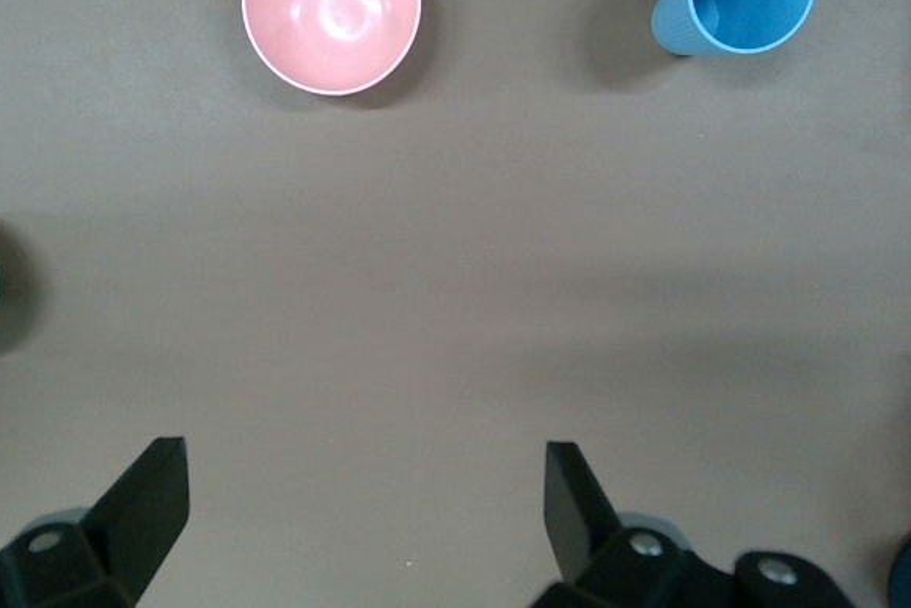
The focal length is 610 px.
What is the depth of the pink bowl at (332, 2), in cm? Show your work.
True size ~ 13.6 cm
Opposite edges: (242, 1), (421, 1)
Size in the image = 421 - 242 = 179 px
Distance = focal length * true size / size in the image = 610 * 13.6 / 179 = 46.3 cm
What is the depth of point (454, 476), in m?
0.562
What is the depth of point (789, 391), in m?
0.540
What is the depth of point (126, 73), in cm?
52.0
